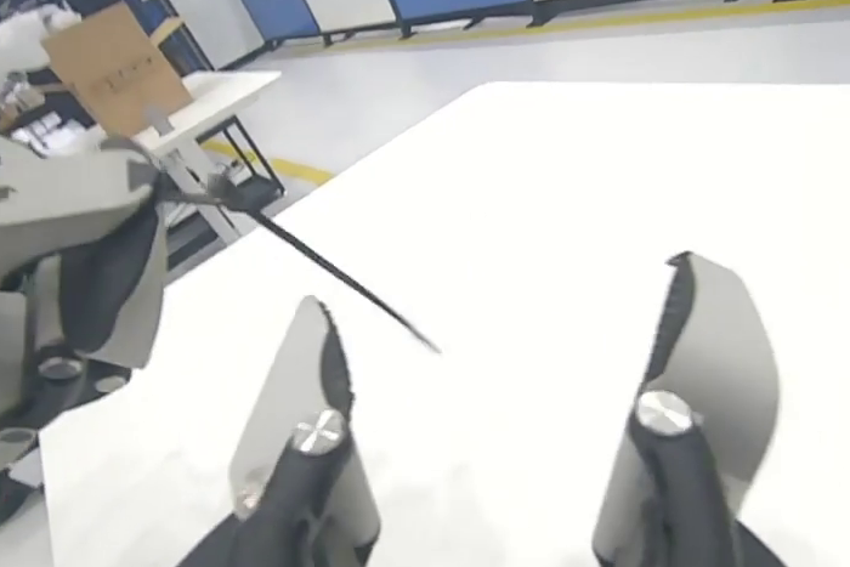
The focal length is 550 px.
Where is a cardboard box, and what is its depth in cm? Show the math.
Pixel: (108, 64)
Edges: (78, 100), (154, 44)
Apparent size = √((154 − 78)² + (100 − 44)²) = 94 px
Real size ≈ 23.3 cm
Depth = focal length × real size ÷ apparent size = 550 × 23.3 ÷ 94 = 136.3 cm
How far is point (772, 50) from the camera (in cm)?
187.0
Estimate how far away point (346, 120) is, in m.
2.896
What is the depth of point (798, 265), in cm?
28.9
